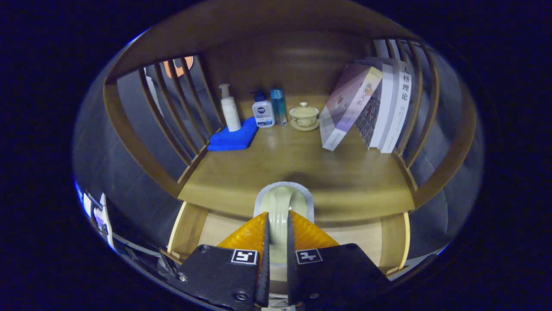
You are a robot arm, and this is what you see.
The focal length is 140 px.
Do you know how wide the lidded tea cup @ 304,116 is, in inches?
Best guess: 3 inches.

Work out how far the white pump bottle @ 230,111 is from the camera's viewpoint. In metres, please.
It's about 0.39 metres away.

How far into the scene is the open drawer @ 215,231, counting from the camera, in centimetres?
It's about 30 centimetres away.

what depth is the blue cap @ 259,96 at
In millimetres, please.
The blue cap @ 259,96 sits about 360 millimetres away.

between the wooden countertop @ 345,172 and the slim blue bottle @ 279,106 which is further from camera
The slim blue bottle is farther.

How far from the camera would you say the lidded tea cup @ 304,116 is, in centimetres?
Depth: 34 centimetres.

